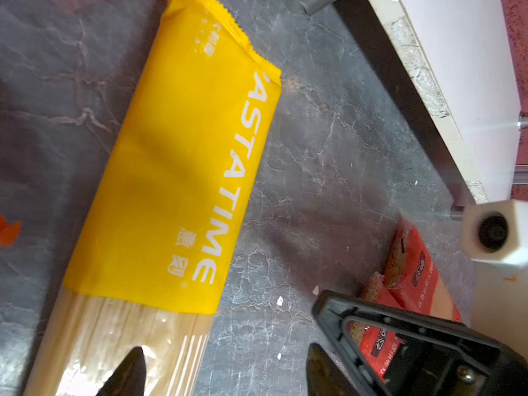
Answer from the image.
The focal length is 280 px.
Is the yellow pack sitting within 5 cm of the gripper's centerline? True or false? true
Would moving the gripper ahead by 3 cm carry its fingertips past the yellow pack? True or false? false
